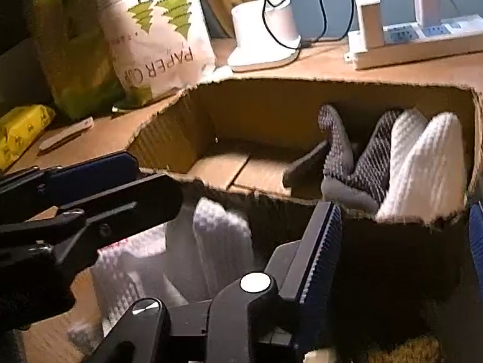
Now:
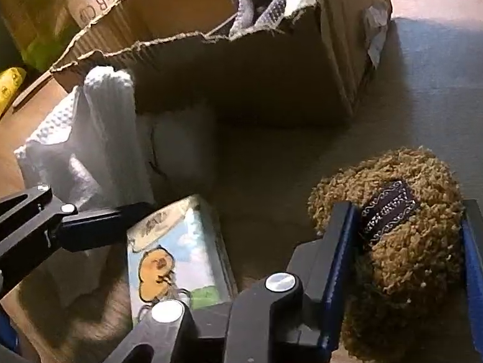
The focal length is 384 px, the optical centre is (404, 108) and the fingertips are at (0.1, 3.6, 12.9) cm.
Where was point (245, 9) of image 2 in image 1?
[342, 148]
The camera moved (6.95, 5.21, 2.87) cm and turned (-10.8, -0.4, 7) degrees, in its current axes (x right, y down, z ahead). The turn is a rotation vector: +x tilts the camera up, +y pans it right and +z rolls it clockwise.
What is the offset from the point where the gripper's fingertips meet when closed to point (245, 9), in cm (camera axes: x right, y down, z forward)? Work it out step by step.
In image 1: (342, 148)
Lens distortion: too large to triangulate
Depth by eye ≈ 24.4 cm
Right of the camera ≈ -11.1 cm
Down from the camera ≈ -6.9 cm
From the fingertips = (right, down, depth) − fingertips = (-11.1, -6.9, 24.4) − (0.1, 3.6, 12.9) = (-11.2, -10.5, 11.5) cm
Between the fingers? no
